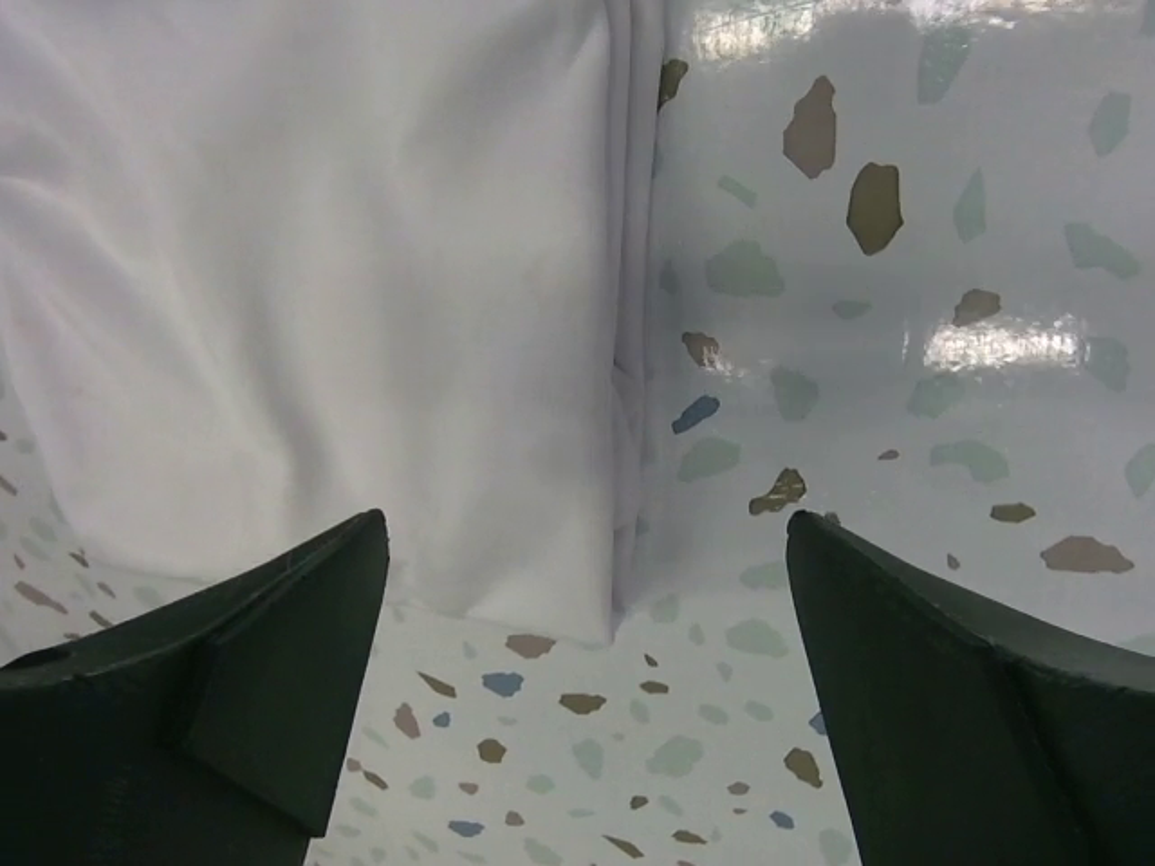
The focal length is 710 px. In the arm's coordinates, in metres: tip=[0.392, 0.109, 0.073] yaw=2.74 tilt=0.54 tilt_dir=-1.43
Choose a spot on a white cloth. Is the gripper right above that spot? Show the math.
White cloth: at (322, 244)
Spot straight below the gripper: (653, 418)
Offset right in the image ≈ -0.103 m
Offset up in the image ≈ 0.044 m
Image right, in the arm's axes = (cos(yaw), sin(yaw)) = (cos(2.74), sin(2.74)) = (-0.920, 0.391)
Image up, in the arm's axes = (-sin(yaw), cos(yaw)) = (-0.391, -0.920)
Move = offset right · image right + offset up · image up = -0.103 · (-0.920, 0.391) + 0.044 · (-0.391, -0.920) = (0.078, -0.081) m
Target = tip + move = (0.392, 0.109) + (0.078, -0.081) = (0.470, 0.028) m
Distance to move = √(0.078² + (-0.081)²) = 0.112 m
Lined up (within 0.02 m)? 0.112 ≥ 0.02, so no
